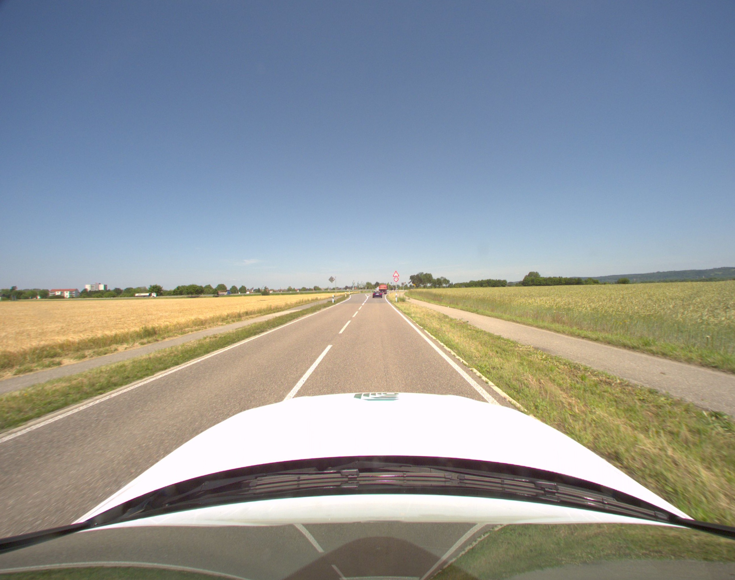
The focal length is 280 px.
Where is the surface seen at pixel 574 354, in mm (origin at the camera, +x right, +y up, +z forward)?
(5475, -1758, 7448)

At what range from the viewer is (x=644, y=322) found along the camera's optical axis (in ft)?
32.5

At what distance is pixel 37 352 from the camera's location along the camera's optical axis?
30.4 ft

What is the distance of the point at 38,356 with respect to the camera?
9.20 meters

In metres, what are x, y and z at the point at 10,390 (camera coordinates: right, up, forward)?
(-7.78, -2.18, 5.91)

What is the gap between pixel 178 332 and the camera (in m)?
14.3

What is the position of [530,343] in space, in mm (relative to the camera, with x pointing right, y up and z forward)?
(5189, -1780, 9031)

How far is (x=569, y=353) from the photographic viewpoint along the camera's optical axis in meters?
7.48

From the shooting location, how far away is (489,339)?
910 cm

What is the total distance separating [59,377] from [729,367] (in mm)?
14579

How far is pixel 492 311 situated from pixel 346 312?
10208mm

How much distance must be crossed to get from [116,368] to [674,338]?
51.1ft

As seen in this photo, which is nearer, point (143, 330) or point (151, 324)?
point (143, 330)

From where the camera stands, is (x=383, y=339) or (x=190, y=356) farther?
(x=383, y=339)

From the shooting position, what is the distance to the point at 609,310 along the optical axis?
11603mm

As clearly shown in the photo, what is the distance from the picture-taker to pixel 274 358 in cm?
632

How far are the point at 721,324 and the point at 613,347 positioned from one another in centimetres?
295

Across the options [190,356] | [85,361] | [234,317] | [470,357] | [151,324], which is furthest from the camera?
[234,317]

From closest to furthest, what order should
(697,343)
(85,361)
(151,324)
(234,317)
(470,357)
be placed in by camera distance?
(470,357), (697,343), (85,361), (151,324), (234,317)

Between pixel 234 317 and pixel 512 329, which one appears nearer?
pixel 512 329

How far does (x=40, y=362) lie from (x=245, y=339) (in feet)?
20.2

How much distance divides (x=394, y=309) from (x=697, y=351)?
15.1 meters

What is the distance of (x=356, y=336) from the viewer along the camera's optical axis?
29.2ft
